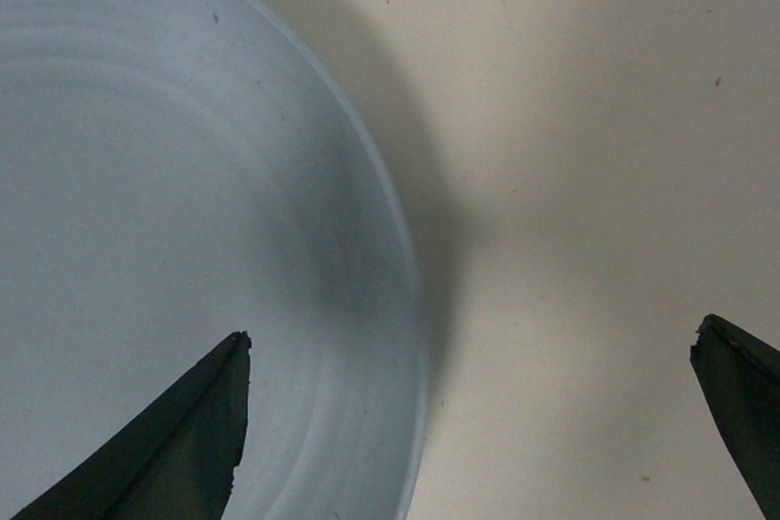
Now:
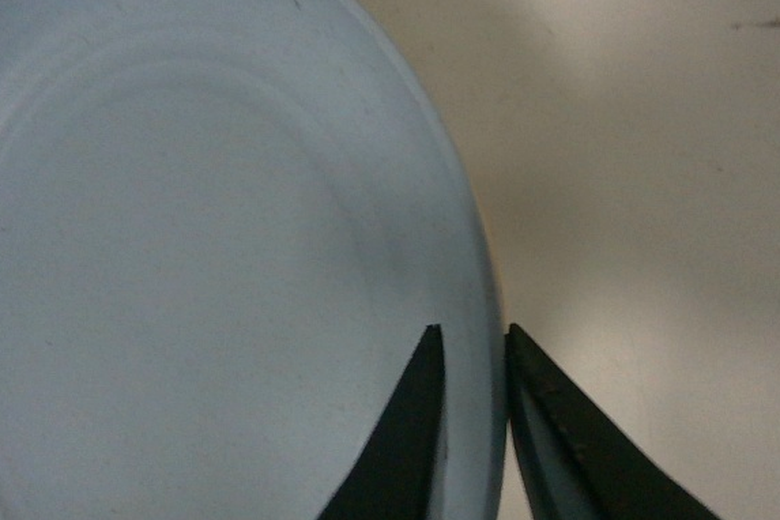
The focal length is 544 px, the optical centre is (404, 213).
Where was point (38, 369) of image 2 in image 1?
out of view
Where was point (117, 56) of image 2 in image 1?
out of view
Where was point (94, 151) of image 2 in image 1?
out of view
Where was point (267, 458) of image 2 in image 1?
out of view
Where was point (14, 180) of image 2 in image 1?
out of view
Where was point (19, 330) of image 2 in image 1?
out of view
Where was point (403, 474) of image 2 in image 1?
on the gripper
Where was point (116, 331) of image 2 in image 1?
out of view
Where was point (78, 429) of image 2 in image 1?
out of view
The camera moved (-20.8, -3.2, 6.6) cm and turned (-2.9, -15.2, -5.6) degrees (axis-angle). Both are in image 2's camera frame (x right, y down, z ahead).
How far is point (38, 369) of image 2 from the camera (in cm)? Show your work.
Same point in image 1: out of view, so can't triangulate
Estimated depth ≈ 17.0 cm
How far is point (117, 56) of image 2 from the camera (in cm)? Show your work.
Same point in image 1: out of view, so can't triangulate
Estimated depth ≈ 15.5 cm
